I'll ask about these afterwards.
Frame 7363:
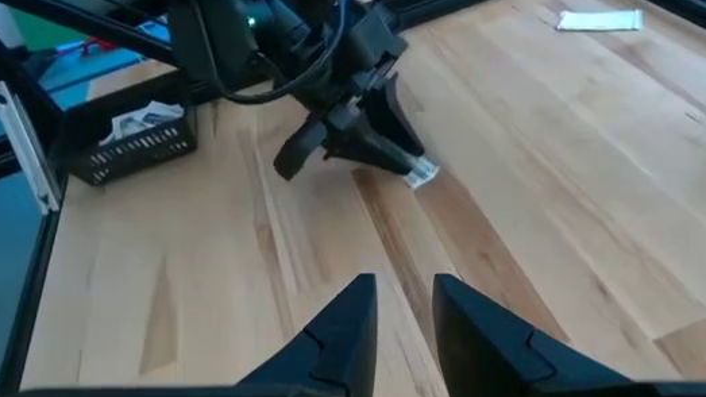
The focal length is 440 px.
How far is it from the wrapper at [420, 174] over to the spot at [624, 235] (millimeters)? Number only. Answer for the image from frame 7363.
175
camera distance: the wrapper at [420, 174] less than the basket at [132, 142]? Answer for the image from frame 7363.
Yep.
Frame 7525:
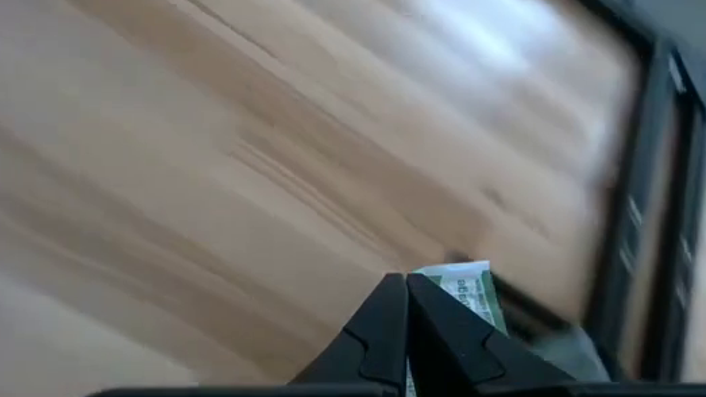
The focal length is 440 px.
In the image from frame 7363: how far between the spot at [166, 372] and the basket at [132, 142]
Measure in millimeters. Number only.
261
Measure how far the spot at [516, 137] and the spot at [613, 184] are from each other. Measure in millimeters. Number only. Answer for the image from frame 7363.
97
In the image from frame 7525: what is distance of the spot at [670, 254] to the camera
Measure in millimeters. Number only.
335
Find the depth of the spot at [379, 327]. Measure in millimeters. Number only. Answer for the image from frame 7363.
318
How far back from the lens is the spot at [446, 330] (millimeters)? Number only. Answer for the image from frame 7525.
73
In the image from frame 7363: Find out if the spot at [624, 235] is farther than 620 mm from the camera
Nope.
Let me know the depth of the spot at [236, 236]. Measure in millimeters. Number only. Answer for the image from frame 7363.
412
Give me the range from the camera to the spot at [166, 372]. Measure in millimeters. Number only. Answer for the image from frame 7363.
334
